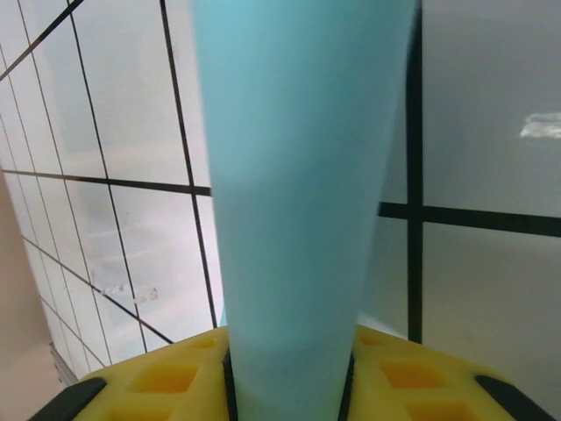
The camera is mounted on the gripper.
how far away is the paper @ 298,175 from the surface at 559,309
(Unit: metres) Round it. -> Estimated: 0.06 metres.
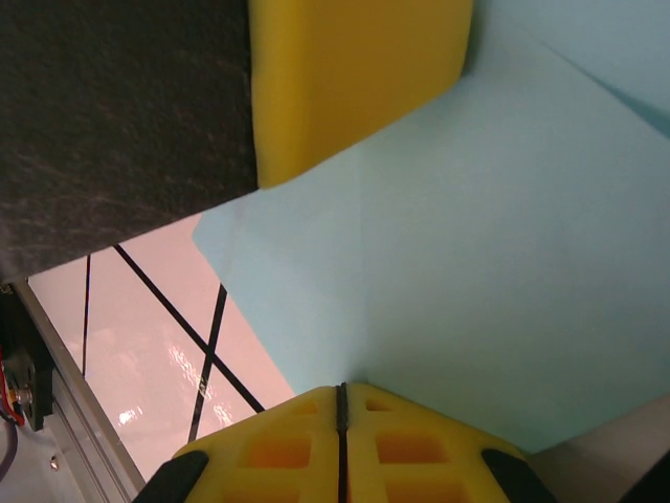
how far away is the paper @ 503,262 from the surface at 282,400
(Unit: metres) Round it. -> Estimated: 0.07 metres.
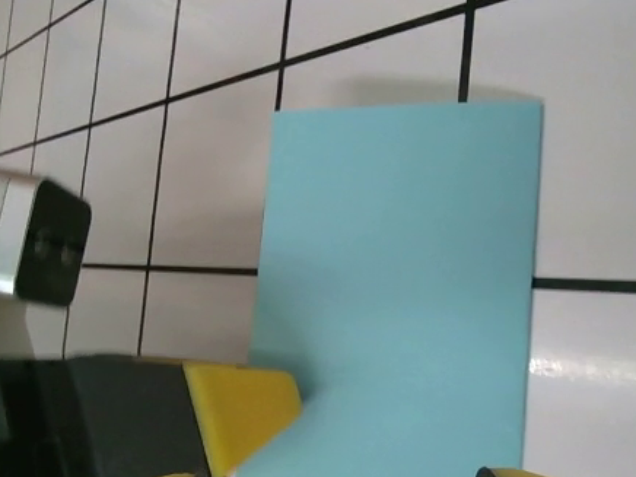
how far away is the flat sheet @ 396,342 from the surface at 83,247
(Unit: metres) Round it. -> Estimated: 0.12 metres.
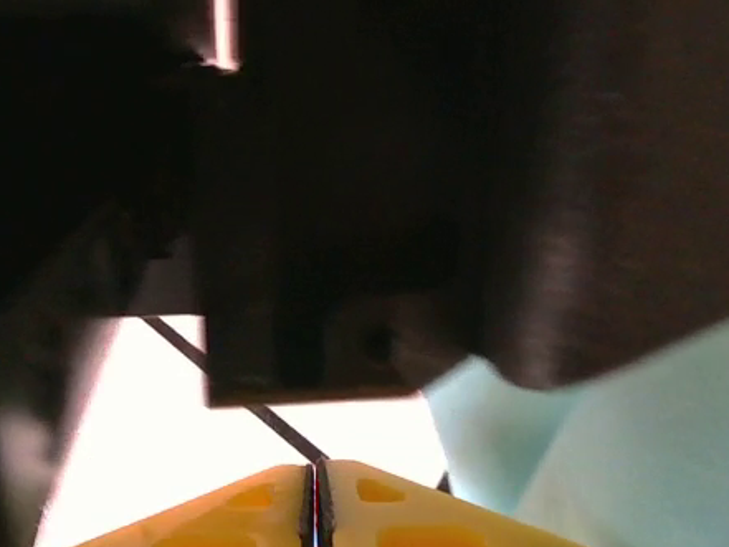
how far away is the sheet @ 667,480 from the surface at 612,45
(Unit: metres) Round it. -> Estimated: 0.08 metres.
